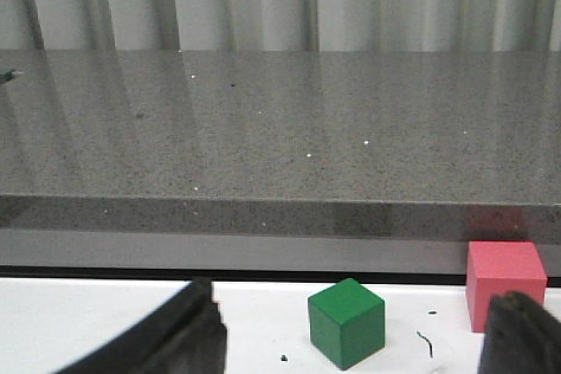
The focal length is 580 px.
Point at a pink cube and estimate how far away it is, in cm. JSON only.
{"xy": [502, 266], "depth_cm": 51.0}
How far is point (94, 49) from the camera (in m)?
1.20
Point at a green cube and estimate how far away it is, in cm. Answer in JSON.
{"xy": [347, 324], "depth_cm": 46.7}
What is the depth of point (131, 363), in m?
0.08
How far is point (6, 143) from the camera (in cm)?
70.4
